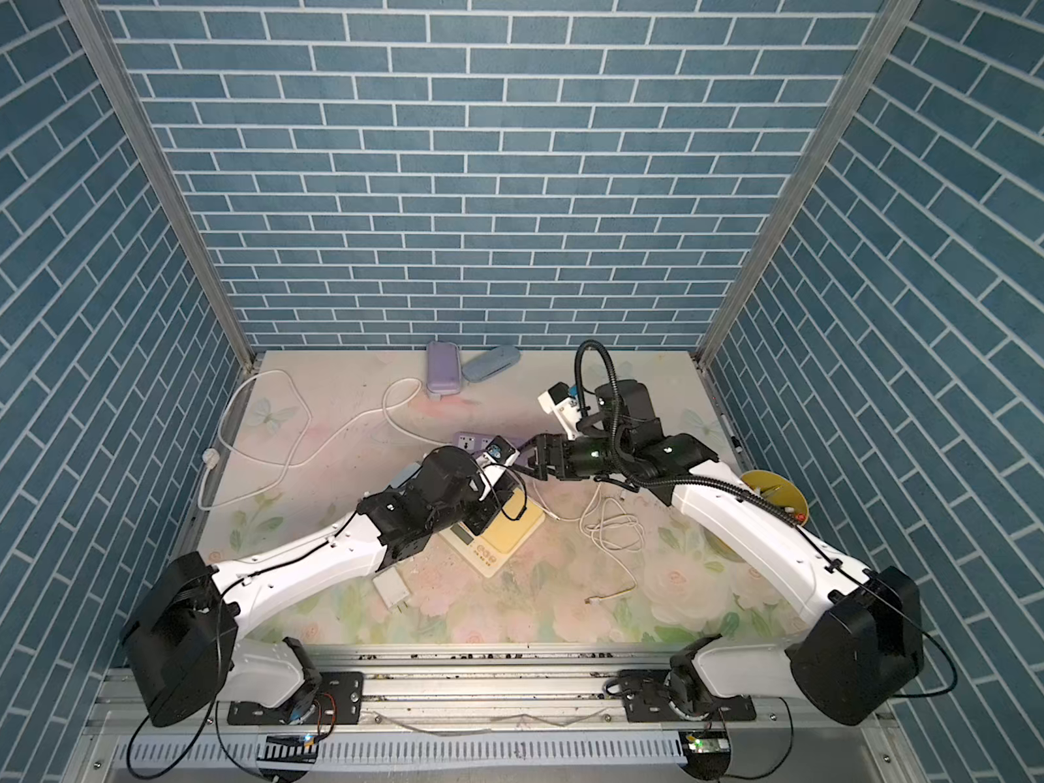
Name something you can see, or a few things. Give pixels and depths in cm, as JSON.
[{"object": "beige short cable", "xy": [629, 590], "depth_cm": 86.0}, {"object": "tangled white usb cable", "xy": [616, 529], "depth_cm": 93.1}]
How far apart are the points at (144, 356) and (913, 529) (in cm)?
127.6
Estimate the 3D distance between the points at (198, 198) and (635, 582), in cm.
110.6
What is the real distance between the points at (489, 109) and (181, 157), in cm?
56.9
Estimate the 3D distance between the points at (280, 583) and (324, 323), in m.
0.83
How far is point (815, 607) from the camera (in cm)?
43.6
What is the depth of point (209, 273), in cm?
104.8
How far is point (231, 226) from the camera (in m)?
0.99
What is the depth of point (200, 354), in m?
1.06
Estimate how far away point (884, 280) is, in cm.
75.0
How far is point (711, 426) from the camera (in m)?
1.11
